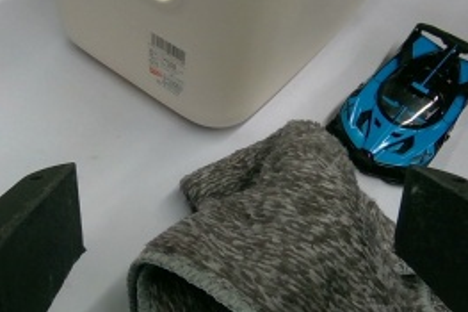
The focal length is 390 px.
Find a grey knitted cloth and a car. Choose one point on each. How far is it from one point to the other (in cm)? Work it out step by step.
Grey knitted cloth: pixel (274, 286), depth ≈ 11.9 cm
Car: pixel (392, 123), depth ≈ 25.5 cm
Gap in the image plane ≈ 12.0 cm
Depth gap = 25.5 - 11.9 = 13.6 cm
Distance = sqrt(gap in the image plane^2 + depth gap^2) = sqrt(12.0^2 + 13.6^2) = 18.1 cm
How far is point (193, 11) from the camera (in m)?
0.185
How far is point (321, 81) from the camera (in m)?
0.307
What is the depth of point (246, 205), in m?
0.151
